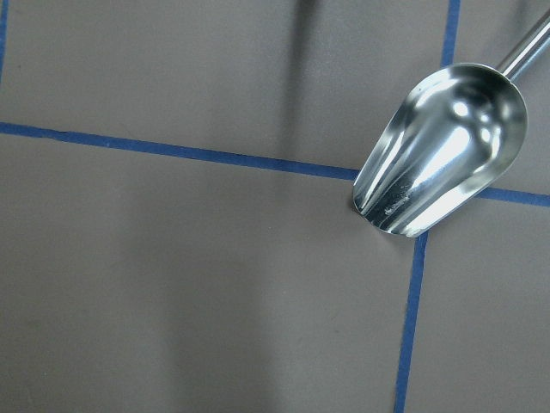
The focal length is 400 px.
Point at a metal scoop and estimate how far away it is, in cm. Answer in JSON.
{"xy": [455, 133], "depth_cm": 32.2}
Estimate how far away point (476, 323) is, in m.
0.346
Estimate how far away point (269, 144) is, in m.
0.353
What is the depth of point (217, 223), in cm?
35.4
